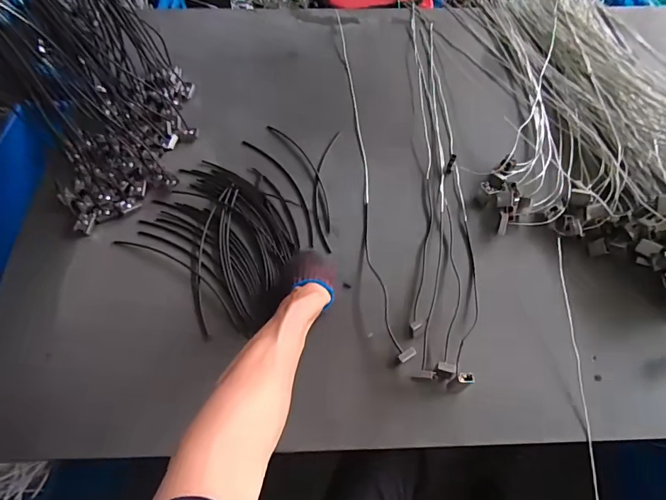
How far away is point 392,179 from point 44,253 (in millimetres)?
616

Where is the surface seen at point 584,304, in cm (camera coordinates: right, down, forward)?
(44.5, 9.7, 72.3)

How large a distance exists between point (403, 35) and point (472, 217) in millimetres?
523

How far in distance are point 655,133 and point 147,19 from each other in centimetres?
112.5

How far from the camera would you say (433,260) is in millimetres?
698

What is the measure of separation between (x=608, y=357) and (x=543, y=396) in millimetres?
209

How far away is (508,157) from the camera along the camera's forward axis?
2.571ft

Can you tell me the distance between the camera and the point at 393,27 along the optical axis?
103.8 cm

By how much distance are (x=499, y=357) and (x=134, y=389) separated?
20.76 inches

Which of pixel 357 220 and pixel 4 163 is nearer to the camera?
pixel 357 220

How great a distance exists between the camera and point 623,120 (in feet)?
2.666

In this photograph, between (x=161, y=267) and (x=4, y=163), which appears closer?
(x=161, y=267)

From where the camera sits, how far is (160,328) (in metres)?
0.652

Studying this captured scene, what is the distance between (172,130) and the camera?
859mm

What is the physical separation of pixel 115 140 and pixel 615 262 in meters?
0.898

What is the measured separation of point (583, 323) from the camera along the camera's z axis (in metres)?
0.724

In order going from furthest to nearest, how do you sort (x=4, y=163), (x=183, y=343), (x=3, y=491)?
(x=4, y=163) > (x=3, y=491) > (x=183, y=343)

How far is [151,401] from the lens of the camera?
2.045ft

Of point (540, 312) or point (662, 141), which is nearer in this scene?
point (540, 312)

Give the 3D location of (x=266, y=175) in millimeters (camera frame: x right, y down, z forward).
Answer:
(-119, -133, 810)

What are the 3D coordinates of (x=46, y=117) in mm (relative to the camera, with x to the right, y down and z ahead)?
(-491, -224, 791)

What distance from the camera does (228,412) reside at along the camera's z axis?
14.90 inches

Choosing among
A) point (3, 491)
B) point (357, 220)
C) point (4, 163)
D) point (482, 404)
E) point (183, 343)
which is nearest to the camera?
point (482, 404)
